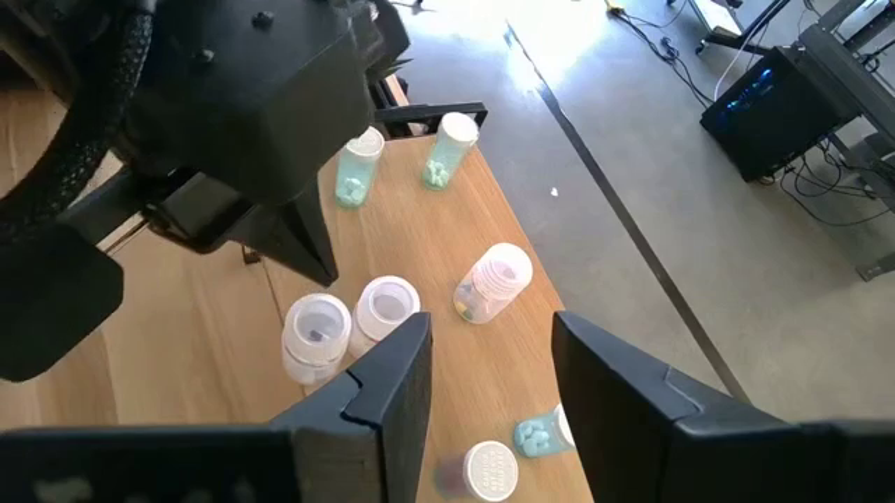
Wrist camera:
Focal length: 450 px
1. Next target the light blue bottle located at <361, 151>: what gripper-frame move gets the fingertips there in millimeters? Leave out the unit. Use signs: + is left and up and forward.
(69, 16, 187)
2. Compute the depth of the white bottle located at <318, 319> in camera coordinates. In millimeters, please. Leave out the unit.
231
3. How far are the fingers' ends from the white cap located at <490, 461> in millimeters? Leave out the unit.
131
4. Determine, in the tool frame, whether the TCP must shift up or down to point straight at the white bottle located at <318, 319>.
down
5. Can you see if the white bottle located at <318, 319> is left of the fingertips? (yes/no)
yes
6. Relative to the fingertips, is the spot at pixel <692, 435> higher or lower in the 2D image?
lower
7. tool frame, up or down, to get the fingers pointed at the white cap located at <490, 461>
down
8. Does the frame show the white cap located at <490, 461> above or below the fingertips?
below
